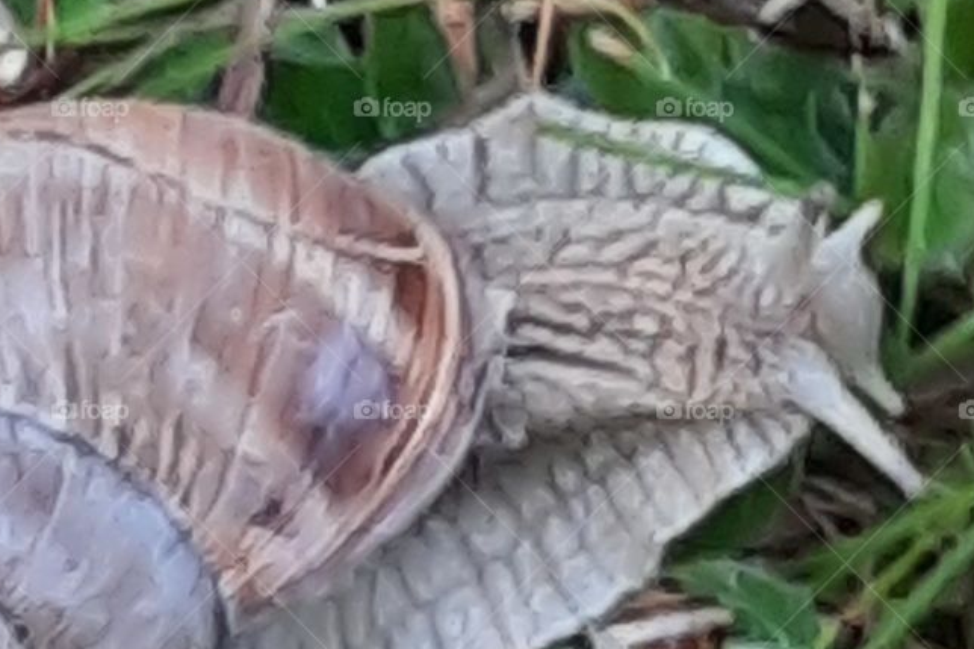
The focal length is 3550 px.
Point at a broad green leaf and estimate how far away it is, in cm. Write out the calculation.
Location: (734, 94)
Edge pixels: (575, 40), (853, 136)
Size in the image = √((853 − 575)² + (136 − 40)²) = 294 px
Actual size ≈ 1.5 cm
Distance = focal length × actual size / size in the image = 3550 × 1.5 / 294 = 18.1 cm
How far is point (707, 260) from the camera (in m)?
0.178
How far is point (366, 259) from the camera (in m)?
0.171
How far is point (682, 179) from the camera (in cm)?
17.9
